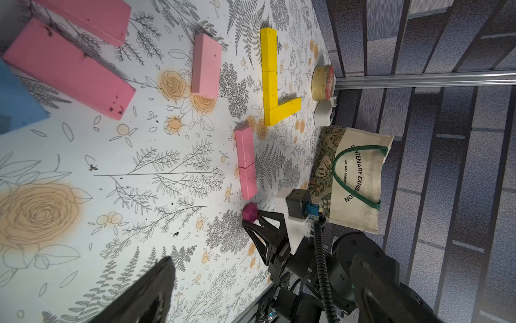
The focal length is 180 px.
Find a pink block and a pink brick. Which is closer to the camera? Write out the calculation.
Pink block: at (76, 72), depth: about 12.2 cm
Pink brick: at (244, 131), depth: about 28.3 cm
Comparison: 12.2 < 28.3
Answer: pink block
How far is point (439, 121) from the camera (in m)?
0.65
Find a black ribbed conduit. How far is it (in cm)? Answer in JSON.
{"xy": [318, 236], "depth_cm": 22.5}
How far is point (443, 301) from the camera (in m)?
0.58
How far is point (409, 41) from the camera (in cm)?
54.8
